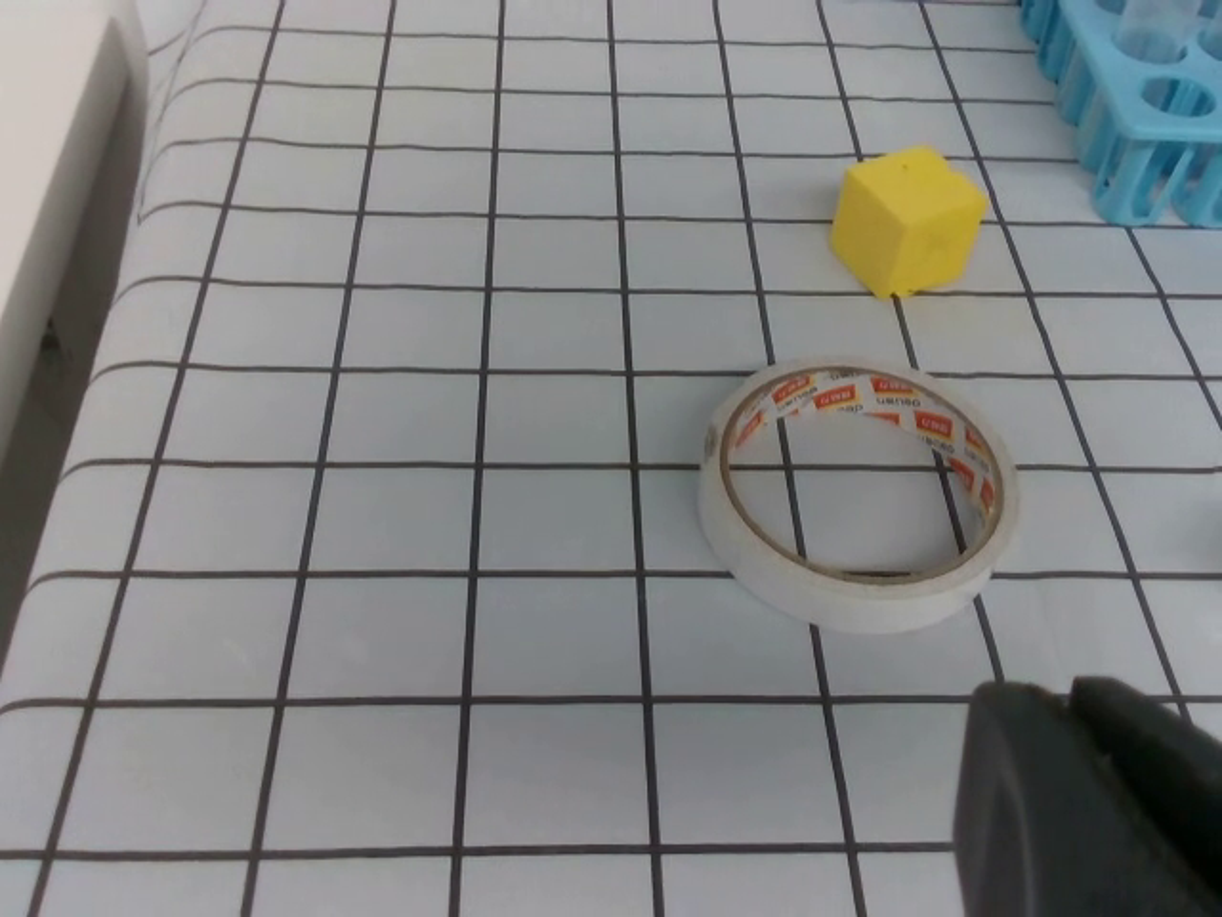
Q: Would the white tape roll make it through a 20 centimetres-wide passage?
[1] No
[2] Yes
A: 2
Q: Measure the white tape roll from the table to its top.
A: 2.0 centimetres
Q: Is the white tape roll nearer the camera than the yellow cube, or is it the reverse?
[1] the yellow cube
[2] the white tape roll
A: 2
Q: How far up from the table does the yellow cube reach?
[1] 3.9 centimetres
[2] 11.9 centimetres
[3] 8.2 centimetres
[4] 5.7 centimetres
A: 1
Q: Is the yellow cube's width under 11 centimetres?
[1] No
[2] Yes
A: 2
